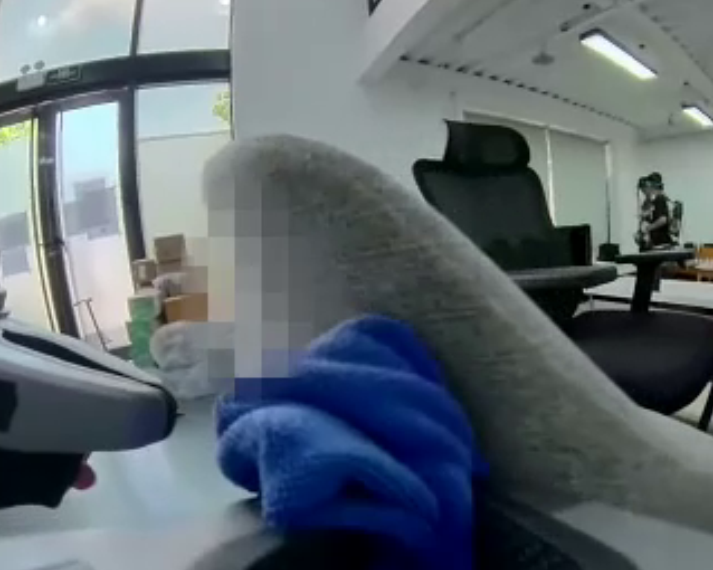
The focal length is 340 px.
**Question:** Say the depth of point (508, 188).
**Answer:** 98.5 centimetres

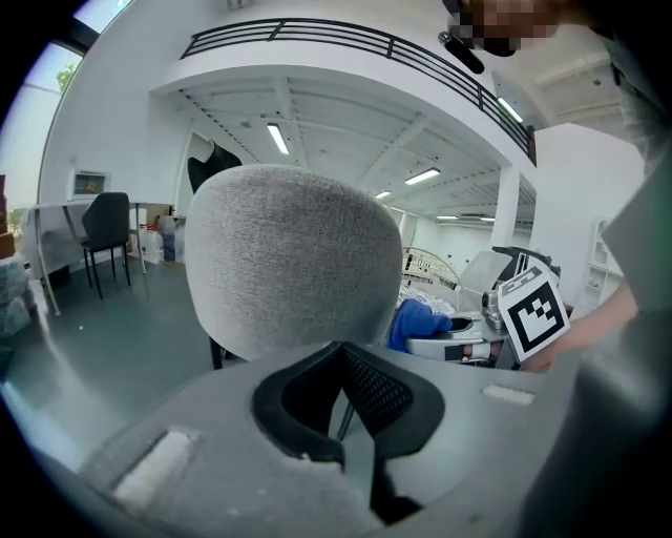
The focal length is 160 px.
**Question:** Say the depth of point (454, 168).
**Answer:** 252.1 centimetres

